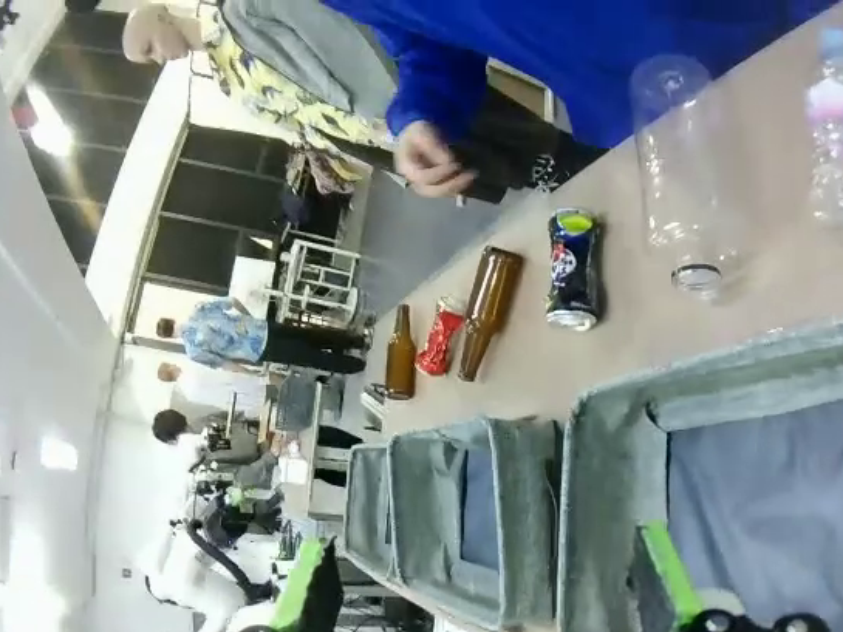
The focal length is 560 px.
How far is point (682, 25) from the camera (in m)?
0.426
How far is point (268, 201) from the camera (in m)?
6.374
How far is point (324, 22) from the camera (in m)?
1.004
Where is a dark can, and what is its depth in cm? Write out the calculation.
Position in the image: (571, 272)
Edge pixels: (575, 209), (575, 329)
Size in pixels = 329 - 209 = 120 px
True size ≈ 13.2 cm
Depth = focal length × true size / size in pixels = 560 × 13.2 / 120 = 61.6 cm
